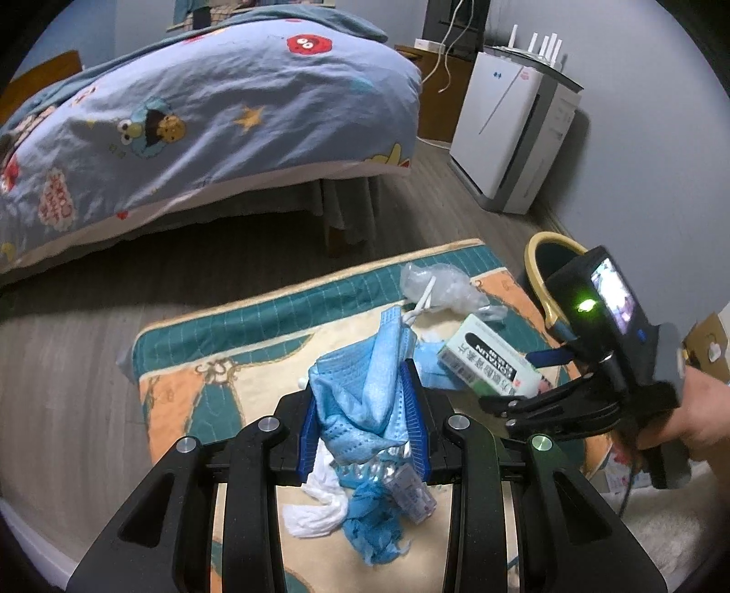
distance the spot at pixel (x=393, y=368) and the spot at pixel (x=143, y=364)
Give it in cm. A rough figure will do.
30 cm
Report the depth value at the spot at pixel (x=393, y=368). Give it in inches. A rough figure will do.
4 in
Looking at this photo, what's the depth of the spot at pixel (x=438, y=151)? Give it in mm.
1213 mm
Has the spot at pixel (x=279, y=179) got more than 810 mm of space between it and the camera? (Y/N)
N
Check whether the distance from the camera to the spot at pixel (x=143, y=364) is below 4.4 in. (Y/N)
N
